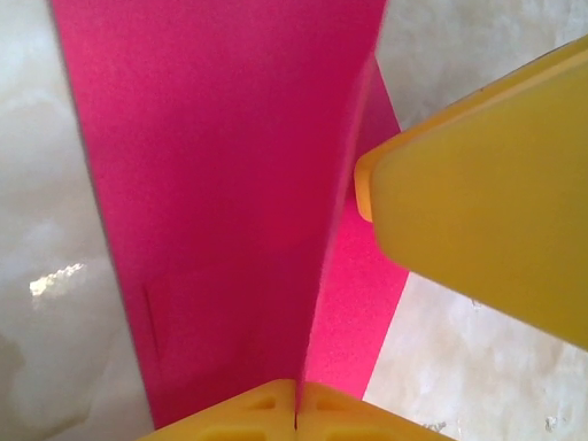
[request] Which way is the pink paper sheet @ <221, 74> from the gripper, left or right?
[reply] left
[request] Teleop check — nudging the hand 2 cm forward, would it still be short of the pink paper sheet @ <221, 74>?
[reply] yes
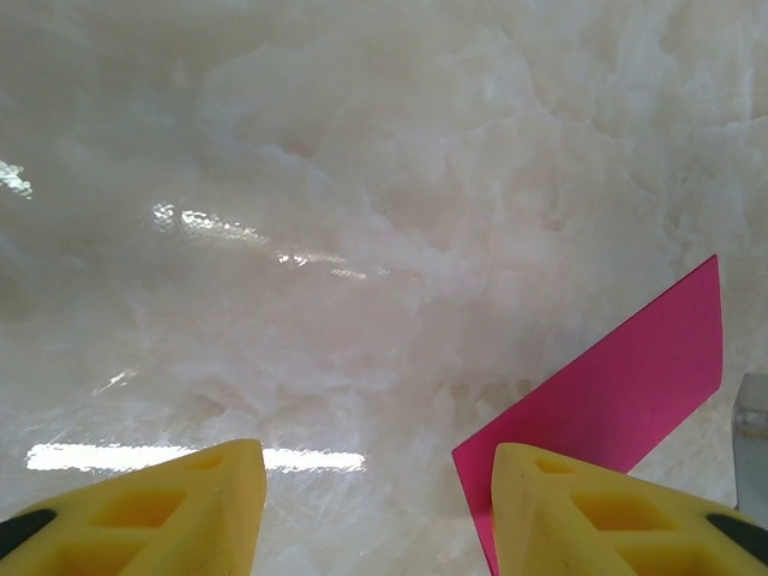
[request] Which way is the pink paper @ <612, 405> from the gripper, left or right?
[reply] right
[request] Teleop check — nudging the hand 5 cm forward, would it still be short of the pink paper?
[reply] yes
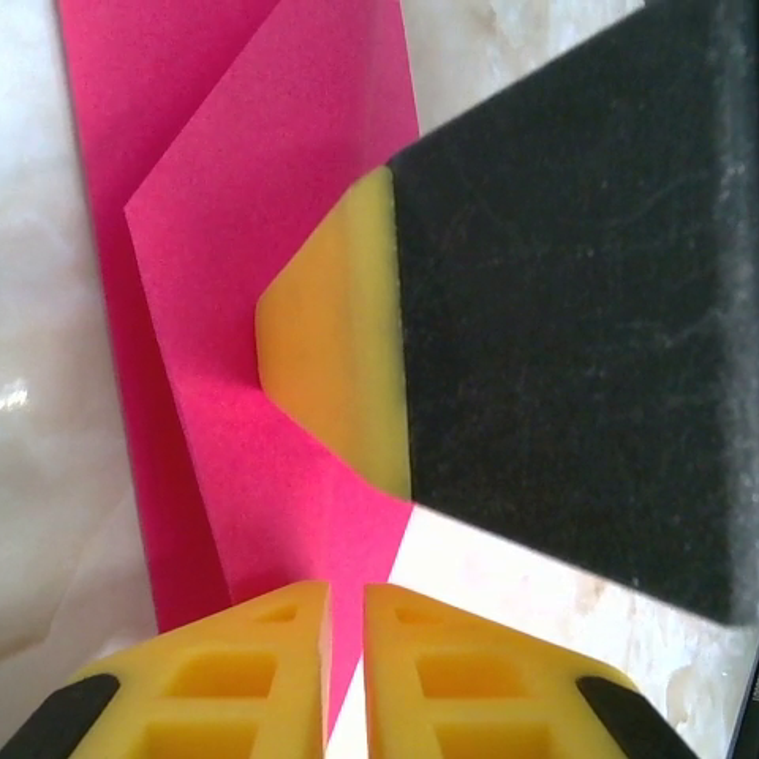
[request] Teleop check — nudging the hand 12 cm forward, would it still be short of the pink paper @ <310, 109>?
[reply] no
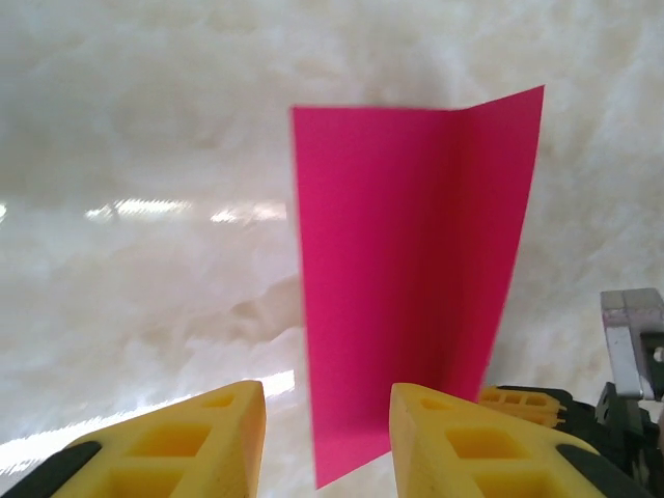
[request] Teleop check — nudging the hand 9 cm forward, would it still be short of the pink paper sheet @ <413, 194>?
[reply] yes
